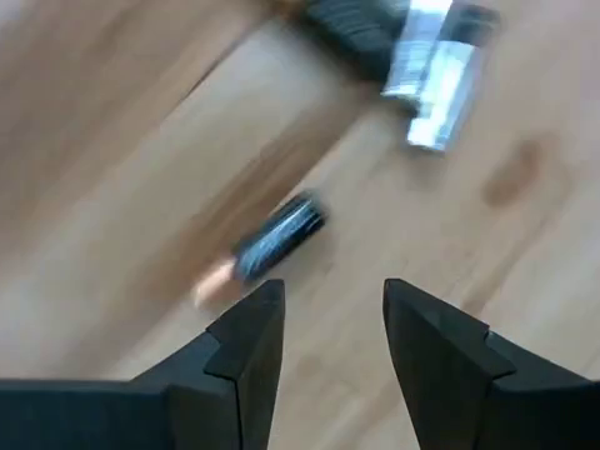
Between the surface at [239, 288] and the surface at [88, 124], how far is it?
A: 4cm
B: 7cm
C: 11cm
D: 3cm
B
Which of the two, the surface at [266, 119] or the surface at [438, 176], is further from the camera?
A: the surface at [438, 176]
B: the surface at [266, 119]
A
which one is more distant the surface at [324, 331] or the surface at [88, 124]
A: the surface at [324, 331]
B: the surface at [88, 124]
A
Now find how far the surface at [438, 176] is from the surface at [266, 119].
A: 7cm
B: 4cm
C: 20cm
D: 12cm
A
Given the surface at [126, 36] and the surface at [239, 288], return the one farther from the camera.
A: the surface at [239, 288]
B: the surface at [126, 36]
A
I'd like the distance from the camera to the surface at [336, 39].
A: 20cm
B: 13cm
B
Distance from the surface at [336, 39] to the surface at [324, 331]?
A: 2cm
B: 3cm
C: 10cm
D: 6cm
C
